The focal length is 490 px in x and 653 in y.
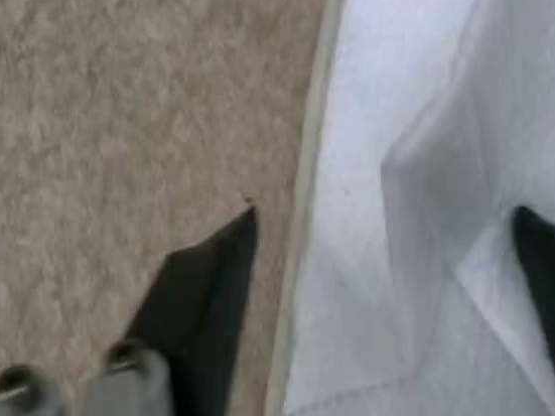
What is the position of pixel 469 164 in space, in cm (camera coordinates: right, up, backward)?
(4.9, 0.8, -11.8)

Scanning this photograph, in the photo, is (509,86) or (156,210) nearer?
(509,86)

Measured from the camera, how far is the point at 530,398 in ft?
0.34

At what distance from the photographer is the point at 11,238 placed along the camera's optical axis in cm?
17.8

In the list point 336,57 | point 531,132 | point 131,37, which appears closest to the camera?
point 531,132

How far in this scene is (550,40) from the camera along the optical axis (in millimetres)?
114

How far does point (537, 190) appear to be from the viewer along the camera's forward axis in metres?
0.11

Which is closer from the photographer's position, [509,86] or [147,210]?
[509,86]

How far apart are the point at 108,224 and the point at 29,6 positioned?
0.08 metres

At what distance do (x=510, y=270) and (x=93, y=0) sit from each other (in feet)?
0.52

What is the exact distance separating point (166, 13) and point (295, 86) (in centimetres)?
5.4

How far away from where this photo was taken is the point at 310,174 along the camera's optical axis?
0.14 meters

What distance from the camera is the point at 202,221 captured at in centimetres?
14.9

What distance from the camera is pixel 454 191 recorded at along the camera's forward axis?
118mm

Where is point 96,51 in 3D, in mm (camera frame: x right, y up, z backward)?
(-62, 40, -181)

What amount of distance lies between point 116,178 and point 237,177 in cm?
4.4

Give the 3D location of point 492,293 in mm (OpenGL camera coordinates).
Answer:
(53, -16, -113)

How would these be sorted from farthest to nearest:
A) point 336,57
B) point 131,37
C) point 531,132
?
1. point 131,37
2. point 336,57
3. point 531,132

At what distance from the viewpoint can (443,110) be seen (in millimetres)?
119

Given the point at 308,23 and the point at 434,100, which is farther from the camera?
the point at 308,23

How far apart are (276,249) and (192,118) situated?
0.04m

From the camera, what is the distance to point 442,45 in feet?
0.41

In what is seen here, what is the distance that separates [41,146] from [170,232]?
6.1 centimetres
